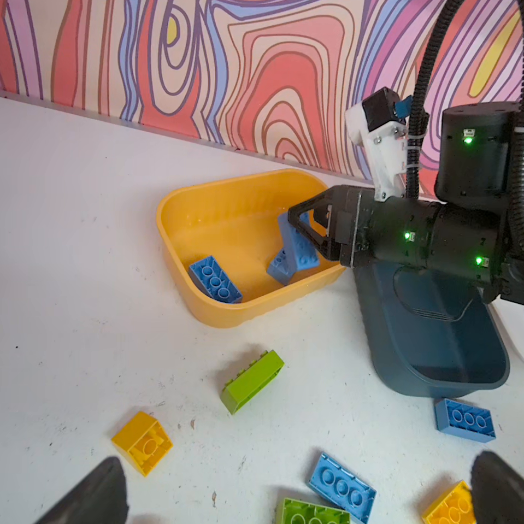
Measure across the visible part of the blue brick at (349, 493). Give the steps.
Real size ≈ 6.5 cm
Opposite edges: (314, 468), (371, 509)
Apparent size = √((371 − 314)² + (509 − 468)²) = 70 px
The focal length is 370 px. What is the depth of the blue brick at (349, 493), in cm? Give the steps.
Distance from the camera = focal length × real size / apparent size = 370 × 6.5 / 70 = 34.4 cm
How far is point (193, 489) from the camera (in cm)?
32.3
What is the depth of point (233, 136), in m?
0.629
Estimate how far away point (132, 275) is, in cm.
42.0
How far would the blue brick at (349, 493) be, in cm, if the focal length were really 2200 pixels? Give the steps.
Distance from the camera = focal length × real size / apparent size = 2200 × 6.5 / 70 = 204.3 cm
